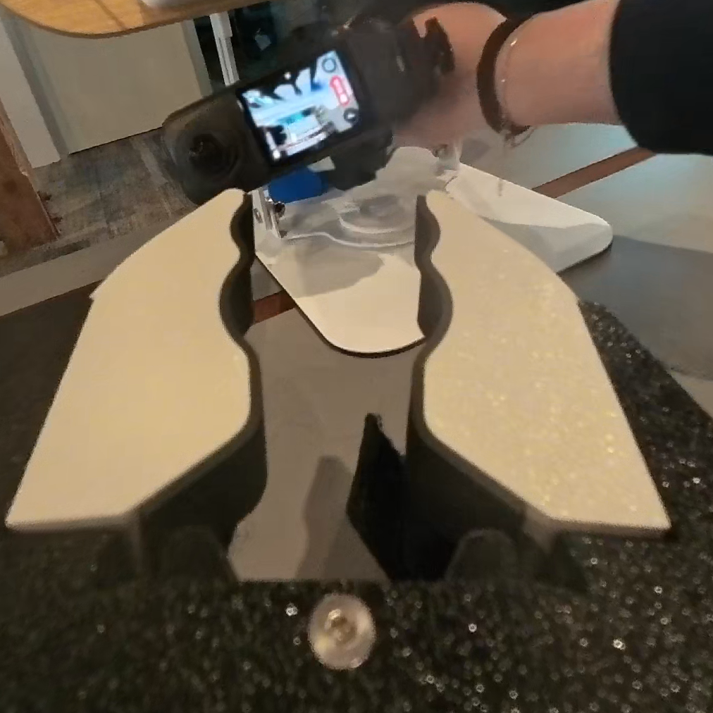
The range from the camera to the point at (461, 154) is 418 mm.
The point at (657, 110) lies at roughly 194 mm from the camera.
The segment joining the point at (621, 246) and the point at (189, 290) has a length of 261 mm.
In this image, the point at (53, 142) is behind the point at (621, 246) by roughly 2776 mm.
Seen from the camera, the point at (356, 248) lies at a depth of 326 mm.
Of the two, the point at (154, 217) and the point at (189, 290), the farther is the point at (154, 217).
